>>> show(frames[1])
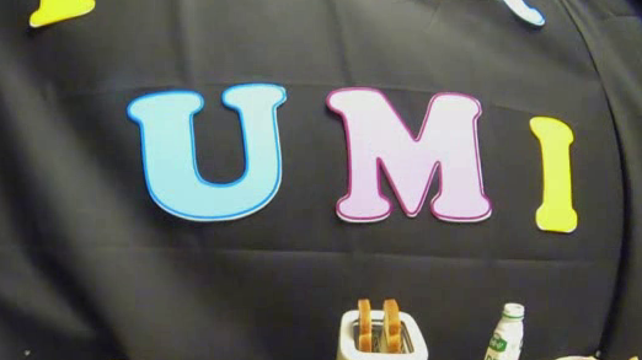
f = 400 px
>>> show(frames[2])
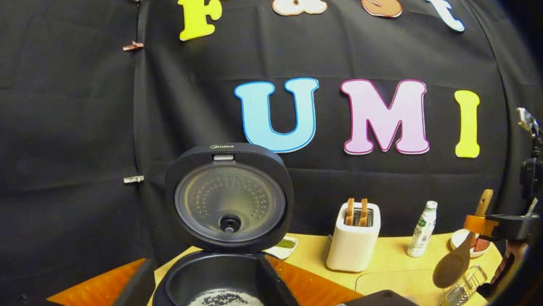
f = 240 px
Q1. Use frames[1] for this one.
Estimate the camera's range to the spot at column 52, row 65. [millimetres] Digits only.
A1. 753

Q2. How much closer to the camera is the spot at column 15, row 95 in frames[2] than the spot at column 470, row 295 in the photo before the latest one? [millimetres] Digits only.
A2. 444

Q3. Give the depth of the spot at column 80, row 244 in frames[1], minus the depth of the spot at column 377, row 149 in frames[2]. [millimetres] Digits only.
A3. -148

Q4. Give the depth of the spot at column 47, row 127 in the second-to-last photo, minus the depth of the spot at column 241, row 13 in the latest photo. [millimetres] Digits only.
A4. -135

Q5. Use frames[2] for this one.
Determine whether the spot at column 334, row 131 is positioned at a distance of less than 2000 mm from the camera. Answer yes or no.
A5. yes

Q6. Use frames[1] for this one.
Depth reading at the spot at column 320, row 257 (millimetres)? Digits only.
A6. 802

